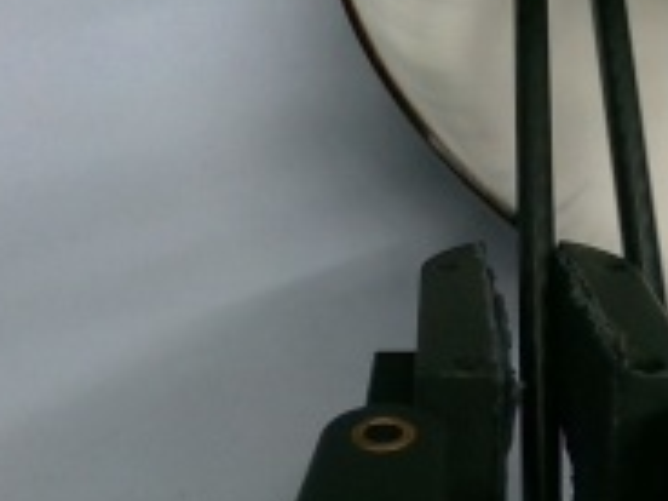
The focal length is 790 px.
Compared with the point at (x=346, y=230), is the point at (x=466, y=364) closer to the camera? True or false?
Answer: true
Compared with the point at (x=531, y=34), is the point at (x=412, y=1) closer to the camera? True or false?
Answer: false
Is the point at (x=121, y=310) more than 0.06 m from where the picture was taken? True or false?
Answer: true
Tell me the distance from the camera to the point at (x=19, y=125). Use metres.
Answer: 0.160 m
